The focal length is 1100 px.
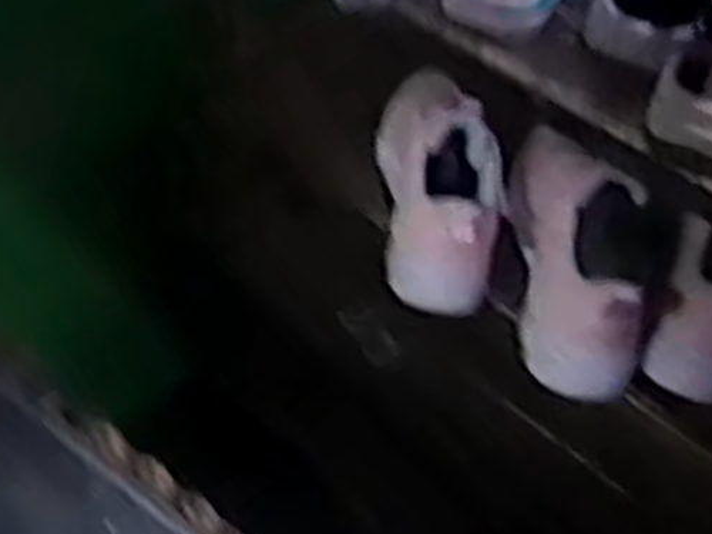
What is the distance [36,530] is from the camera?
1.634 feet

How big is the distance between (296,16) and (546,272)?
0.332m

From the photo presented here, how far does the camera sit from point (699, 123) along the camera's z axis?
0.718 metres

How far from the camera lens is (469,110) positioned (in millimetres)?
883

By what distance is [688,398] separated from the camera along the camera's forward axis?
866mm

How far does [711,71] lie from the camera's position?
696 mm

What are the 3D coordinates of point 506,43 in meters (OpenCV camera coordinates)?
(0.103, -0.158, 0.797)

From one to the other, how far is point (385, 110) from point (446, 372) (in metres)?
0.276

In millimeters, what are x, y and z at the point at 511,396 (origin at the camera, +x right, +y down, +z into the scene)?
(144, 123, 1083)

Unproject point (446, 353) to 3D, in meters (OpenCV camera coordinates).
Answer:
(0.084, 0.084, 1.097)

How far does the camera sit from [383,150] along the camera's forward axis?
0.995 metres

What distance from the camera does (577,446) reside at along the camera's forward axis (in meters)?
1.073

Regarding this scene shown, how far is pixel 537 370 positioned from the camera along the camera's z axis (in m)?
0.863

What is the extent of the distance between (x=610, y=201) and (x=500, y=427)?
1.075 ft

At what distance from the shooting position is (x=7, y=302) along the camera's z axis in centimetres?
246.2

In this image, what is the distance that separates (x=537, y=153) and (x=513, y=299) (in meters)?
0.123

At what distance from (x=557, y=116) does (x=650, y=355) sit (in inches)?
8.50
